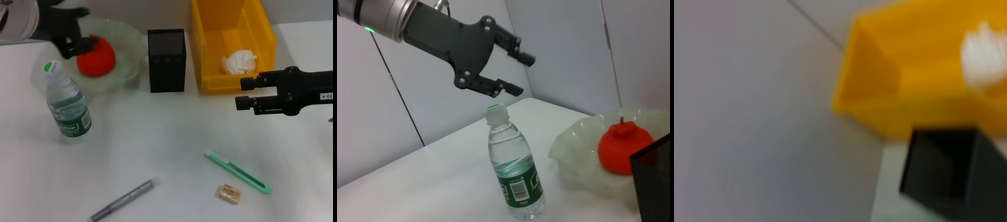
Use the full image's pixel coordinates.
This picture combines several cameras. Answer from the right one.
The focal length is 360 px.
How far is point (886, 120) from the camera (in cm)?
45.8
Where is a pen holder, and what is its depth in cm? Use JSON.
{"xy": [957, 175], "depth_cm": 44.5}
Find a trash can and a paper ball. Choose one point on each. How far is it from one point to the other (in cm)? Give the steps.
Trash can: pixel (923, 113), depth: about 41.1 cm
Paper ball: pixel (989, 52), depth: about 43.0 cm
Gap across the image: about 10.8 cm
Depth gap = 43.0 - 41.1 = 1.9 cm
Total distance = sqrt(gap across the image^2 + depth gap^2) = sqrt(10.8^2 + 1.9^2) = 11.0 cm
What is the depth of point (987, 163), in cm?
34.9
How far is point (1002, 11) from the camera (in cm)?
41.7
